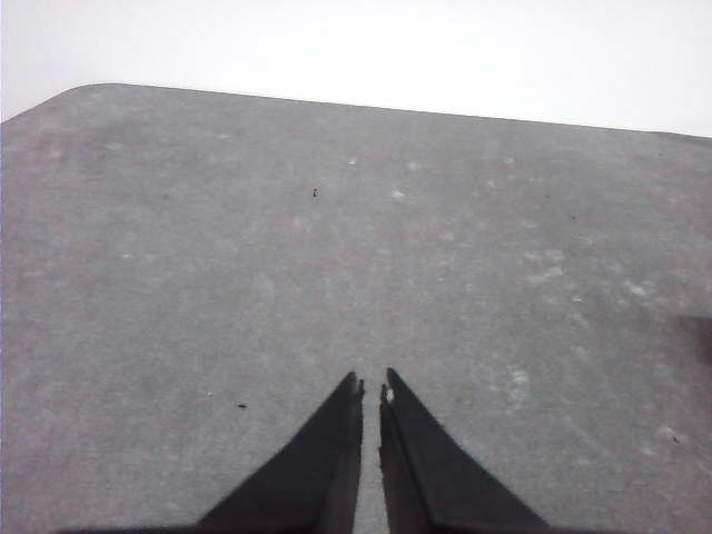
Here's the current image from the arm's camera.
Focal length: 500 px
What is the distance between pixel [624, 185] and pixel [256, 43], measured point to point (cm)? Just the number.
48.4
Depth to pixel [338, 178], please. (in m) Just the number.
0.499
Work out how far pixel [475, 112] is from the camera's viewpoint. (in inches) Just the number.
27.9
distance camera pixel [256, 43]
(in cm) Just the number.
66.6
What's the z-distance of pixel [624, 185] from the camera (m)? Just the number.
0.547
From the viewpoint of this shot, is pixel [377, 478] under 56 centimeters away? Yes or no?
yes
